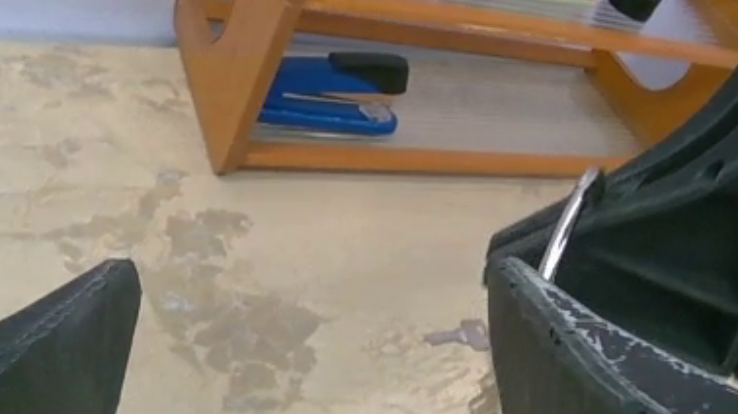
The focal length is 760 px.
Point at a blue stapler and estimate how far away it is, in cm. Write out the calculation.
Location: (307, 102)
Edges: (333, 53), (333, 133)
Size in the image = 133 - 53 = 80 px
True size ≈ 6.4 cm
Depth = focal length * true size / size in the image = 760 * 6.4 / 80 = 60.8 cm
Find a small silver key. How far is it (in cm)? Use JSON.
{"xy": [471, 332], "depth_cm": 52.2}
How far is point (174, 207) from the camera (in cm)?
50.2
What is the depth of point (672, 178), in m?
0.23
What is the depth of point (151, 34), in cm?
63.6
